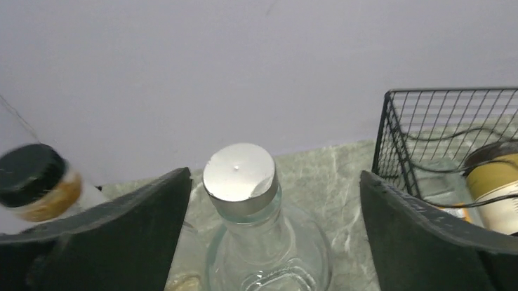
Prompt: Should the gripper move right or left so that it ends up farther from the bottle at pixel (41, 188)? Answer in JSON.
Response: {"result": "right"}

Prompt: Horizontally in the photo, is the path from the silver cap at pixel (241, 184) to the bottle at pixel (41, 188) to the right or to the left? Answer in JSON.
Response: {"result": "left"}

